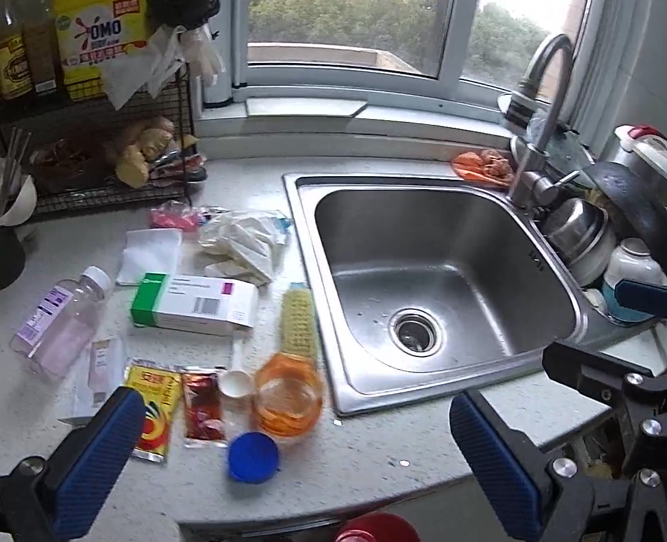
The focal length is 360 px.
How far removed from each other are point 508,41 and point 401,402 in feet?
2.777

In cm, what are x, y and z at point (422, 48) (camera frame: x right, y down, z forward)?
(20.1, -47.2, 64.3)

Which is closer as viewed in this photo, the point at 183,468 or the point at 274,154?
the point at 183,468

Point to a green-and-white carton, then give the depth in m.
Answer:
(195, 304), 0.339 m

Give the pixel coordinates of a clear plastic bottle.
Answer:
(63, 321)

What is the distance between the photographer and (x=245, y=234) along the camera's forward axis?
0.390 m

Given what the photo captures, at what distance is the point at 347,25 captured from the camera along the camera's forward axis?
57.8 centimetres

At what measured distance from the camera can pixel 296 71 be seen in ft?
1.955

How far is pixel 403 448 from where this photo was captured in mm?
291

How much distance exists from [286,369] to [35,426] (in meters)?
0.262

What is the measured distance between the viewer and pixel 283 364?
0.274 meters

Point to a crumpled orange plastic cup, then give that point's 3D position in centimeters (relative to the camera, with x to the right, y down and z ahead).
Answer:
(289,395), at (-3.2, 9.5, 26.1)

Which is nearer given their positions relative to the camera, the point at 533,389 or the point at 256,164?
the point at 533,389

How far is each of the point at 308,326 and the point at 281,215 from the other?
16.5cm

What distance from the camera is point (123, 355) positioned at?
1.010 ft

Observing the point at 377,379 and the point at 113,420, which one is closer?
the point at 113,420

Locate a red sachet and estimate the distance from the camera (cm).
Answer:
(204, 407), 28.8 cm

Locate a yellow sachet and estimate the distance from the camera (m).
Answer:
(155, 413), 0.272 m

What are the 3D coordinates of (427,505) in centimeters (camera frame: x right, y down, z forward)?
(29.9, 68.7, 87.6)

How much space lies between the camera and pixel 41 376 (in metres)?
0.269

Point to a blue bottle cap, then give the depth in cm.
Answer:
(252, 457), 25.3 cm

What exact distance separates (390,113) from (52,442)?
2.361ft

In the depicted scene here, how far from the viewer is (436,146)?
66.6 cm
